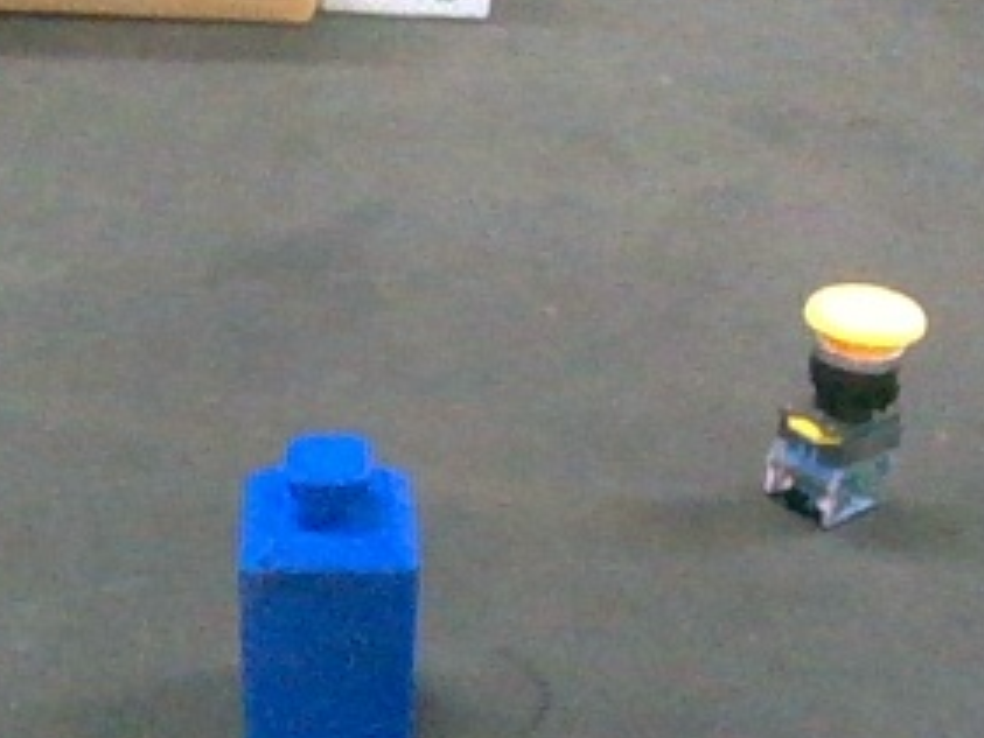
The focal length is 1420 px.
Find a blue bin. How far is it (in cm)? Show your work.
Pixel: (327, 519)
Edges: (239, 603), (414, 603)
Span in pixels = 414 - 239 = 175 px
Actual span ~ 4.5 cm
Distance from the camera = focal length * actual span / span in pixels = 1420 * 4.5 / 175 = 36.5 cm
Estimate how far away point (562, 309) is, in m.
0.680
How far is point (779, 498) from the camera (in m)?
0.524
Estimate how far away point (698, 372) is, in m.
0.622
